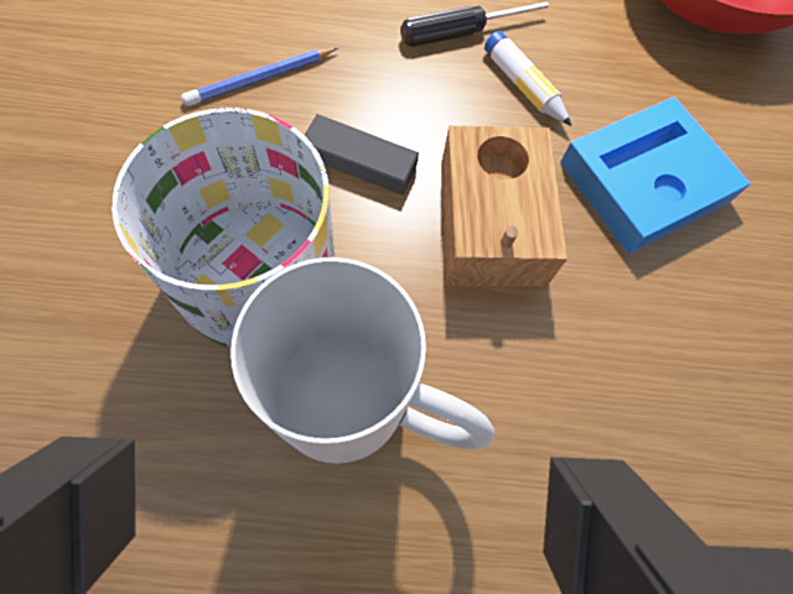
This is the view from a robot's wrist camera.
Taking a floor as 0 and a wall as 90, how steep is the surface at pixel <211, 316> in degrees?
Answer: 90
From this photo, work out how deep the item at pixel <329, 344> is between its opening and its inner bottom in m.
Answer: 0.093
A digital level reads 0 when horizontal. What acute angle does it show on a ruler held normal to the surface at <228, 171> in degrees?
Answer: 0
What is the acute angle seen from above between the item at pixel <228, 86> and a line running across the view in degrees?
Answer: 27
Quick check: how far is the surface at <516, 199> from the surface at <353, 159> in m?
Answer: 0.105
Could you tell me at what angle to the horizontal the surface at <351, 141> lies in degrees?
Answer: 0
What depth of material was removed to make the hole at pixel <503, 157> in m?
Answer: 0.018
